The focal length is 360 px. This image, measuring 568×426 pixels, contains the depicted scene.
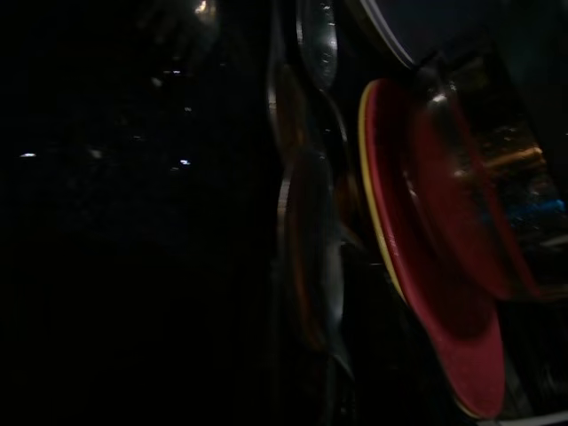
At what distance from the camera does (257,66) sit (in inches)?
5.60

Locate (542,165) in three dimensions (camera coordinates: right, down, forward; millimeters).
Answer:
(102, -18, 137)

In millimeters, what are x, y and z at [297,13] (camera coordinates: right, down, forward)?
(7, -95, 169)

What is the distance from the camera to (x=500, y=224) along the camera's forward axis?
14.9 centimetres

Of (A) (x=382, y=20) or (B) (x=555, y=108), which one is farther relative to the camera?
(A) (x=382, y=20)

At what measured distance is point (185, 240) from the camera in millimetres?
99

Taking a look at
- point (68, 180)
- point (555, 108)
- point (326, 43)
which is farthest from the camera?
point (326, 43)

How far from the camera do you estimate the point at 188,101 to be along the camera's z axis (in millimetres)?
114

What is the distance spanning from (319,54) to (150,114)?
0.372 feet

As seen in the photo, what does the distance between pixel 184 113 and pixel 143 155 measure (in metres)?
0.022

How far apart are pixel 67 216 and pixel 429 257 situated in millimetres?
171

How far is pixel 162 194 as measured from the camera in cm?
10.0

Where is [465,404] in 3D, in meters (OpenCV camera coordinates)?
(0.091, 0.096, 0.173)

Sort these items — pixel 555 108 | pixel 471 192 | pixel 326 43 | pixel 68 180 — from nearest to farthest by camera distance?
1. pixel 68 180
2. pixel 555 108
3. pixel 471 192
4. pixel 326 43

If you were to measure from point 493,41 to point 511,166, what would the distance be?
0.166 ft

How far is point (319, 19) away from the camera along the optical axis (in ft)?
0.620

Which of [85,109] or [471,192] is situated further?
[471,192]

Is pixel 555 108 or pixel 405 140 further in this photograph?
pixel 405 140

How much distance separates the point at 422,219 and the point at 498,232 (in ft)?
0.157

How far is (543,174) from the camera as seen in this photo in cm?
14.1

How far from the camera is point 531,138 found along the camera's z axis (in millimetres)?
129

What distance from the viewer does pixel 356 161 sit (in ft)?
0.547

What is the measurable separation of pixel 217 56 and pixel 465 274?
15.9 cm
